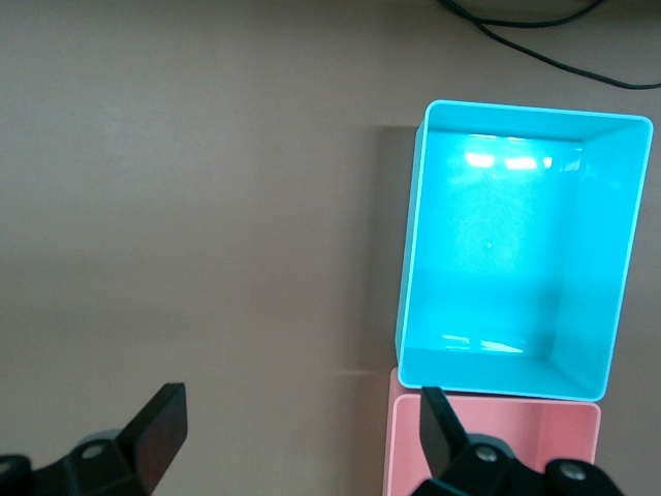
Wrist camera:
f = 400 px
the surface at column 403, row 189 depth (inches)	21
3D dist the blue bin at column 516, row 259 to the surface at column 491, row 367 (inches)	6
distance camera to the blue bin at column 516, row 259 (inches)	21
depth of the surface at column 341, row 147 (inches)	21
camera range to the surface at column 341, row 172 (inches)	21
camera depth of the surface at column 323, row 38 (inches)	20
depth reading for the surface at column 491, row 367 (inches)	20
